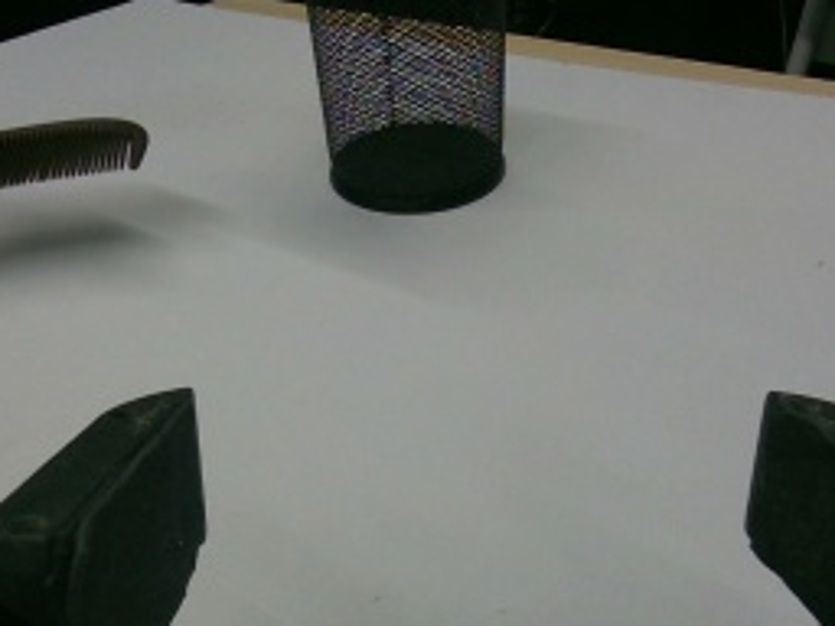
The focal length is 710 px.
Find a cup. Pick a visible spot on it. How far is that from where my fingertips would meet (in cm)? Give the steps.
Where the fingertips would meet: pixel (468, 424), depth ≈ 11.2 cm
Cup: pixel (406, 47), depth ≈ 26.4 cm
Ahead = object depth − fingertip depth = 26.4 − 11.2 = 15.2 cm
Right of the fingertips ≈ -1.1 cm
Down from the fingertips ≈ -13.2 cm
Total distance = √(ahead² + right² + down²) = √(15.2² + (-1.1)² + (-13.2)²) = 20.2 cm
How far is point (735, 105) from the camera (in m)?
0.374
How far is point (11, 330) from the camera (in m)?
0.264
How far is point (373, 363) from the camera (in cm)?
23.8
